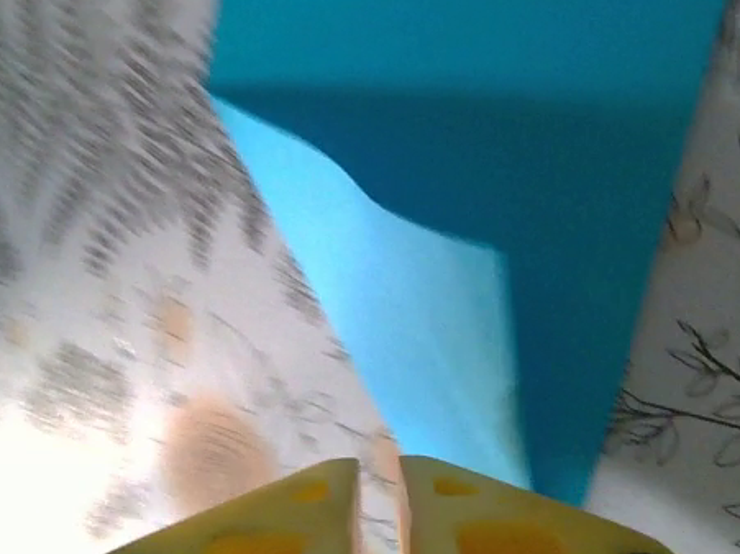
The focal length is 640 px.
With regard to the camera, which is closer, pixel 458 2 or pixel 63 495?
pixel 458 2

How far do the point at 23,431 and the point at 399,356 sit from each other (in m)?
0.158

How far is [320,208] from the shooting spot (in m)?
0.128

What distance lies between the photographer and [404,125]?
0.377 feet

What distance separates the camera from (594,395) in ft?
0.353

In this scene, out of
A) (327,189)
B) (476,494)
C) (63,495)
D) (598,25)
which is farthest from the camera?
(63,495)

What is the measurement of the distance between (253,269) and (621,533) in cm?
10.3

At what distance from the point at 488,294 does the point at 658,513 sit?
47mm

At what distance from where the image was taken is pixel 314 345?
0.473 ft

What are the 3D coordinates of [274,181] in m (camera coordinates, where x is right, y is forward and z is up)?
(-0.021, 0.138, 0.021)

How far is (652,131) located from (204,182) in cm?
10.3

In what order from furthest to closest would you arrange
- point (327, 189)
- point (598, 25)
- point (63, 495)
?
point (63, 495) → point (327, 189) → point (598, 25)

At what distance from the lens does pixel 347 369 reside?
0.140m

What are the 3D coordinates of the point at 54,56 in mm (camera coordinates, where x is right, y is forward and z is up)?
(-92, 183, 64)

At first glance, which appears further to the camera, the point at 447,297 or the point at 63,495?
the point at 63,495

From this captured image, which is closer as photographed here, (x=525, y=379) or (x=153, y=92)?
(x=525, y=379)

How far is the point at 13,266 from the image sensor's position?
0.208 metres

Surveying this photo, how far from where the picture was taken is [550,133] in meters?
0.103

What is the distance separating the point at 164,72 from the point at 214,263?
50mm

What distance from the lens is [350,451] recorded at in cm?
14.3

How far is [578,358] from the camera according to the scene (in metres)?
0.106

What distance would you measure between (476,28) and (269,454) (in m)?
0.107

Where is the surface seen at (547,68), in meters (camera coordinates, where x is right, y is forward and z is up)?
(0.029, 0.103, 0.034)
